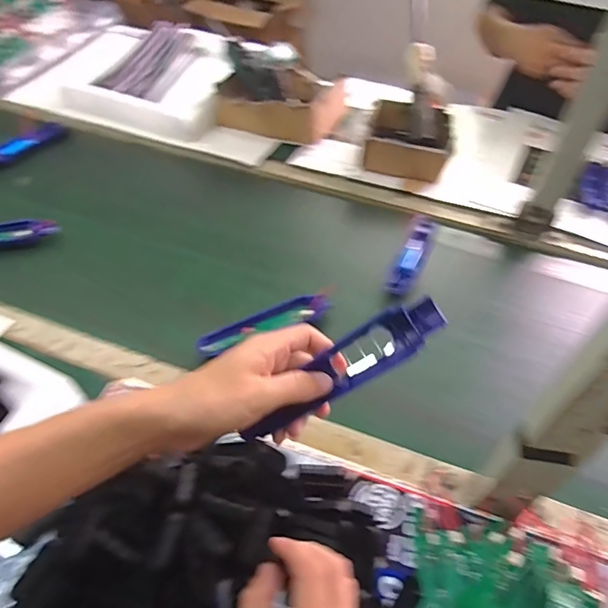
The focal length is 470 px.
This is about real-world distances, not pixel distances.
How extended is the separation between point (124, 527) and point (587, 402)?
0.354 m

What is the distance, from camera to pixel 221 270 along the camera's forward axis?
68.3 cm

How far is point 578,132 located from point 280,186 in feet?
1.382

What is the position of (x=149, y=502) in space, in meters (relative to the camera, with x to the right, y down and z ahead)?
(-0.129, 0.167, 0.383)

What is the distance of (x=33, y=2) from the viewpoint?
121.8cm

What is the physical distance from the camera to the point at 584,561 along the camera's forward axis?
0.379 m

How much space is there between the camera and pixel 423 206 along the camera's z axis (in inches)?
29.78

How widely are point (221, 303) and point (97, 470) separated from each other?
0.408 meters

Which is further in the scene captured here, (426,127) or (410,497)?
(426,127)

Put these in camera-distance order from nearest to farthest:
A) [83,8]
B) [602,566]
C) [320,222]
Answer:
[602,566], [320,222], [83,8]

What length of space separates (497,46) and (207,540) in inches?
42.03

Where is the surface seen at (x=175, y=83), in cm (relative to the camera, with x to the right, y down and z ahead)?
(-25.9, -44.1, 98.5)

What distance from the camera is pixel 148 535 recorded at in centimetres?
36.2

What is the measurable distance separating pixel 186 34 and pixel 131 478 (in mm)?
1000

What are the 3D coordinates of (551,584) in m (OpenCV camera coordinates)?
(0.198, 0.225, 0.355)

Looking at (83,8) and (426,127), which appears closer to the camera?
(426,127)

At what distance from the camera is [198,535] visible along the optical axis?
14.23 inches

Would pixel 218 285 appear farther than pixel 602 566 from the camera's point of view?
Yes

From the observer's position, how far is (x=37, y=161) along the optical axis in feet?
2.690

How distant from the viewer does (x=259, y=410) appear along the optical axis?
0.314 meters

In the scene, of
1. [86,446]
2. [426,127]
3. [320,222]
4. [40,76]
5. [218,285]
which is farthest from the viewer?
[40,76]

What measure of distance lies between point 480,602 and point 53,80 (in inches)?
46.22

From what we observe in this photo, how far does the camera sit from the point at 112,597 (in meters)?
0.334
